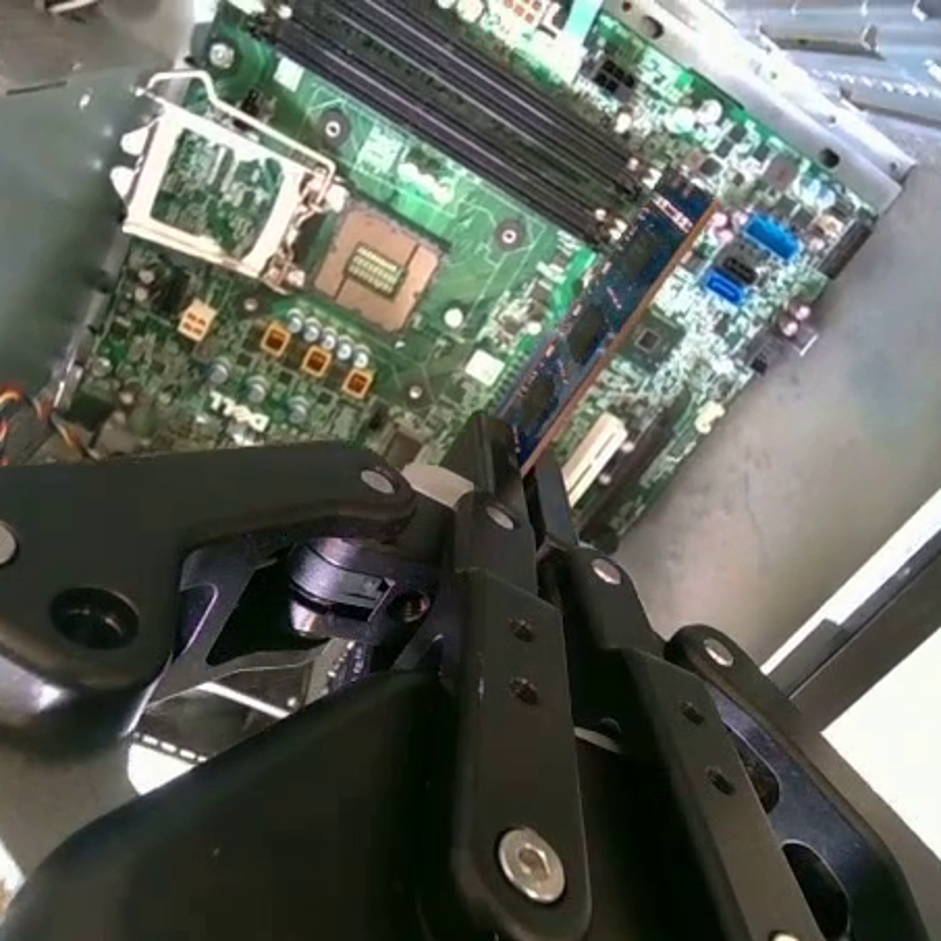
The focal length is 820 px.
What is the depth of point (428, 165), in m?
0.303
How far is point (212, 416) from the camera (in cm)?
35.4
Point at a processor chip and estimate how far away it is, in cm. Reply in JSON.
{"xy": [377, 271], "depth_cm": 32.3}
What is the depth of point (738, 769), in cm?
8.5
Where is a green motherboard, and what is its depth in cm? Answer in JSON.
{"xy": [418, 289], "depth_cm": 32.4}
